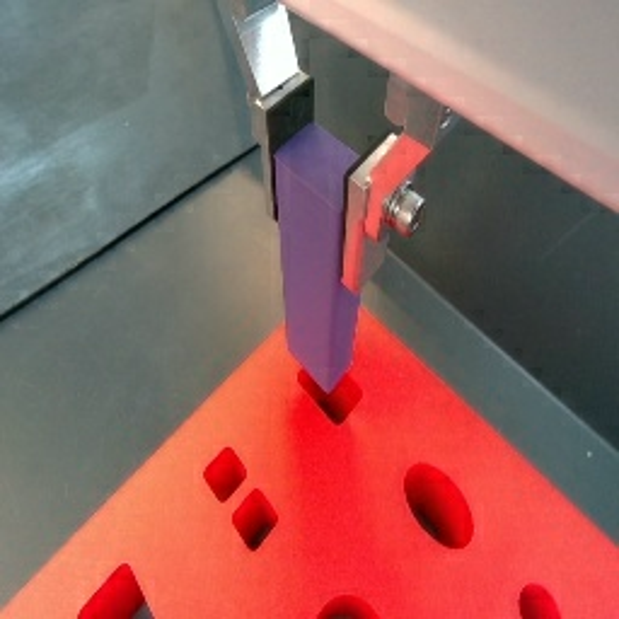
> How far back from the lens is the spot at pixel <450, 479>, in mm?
196 mm
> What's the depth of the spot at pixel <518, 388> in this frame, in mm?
275 mm
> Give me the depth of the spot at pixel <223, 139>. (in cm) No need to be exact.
40 cm
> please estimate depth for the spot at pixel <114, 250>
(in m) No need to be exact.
0.35 m
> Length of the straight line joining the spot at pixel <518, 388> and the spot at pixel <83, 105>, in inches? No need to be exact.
16 in
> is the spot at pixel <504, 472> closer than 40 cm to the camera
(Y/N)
Y
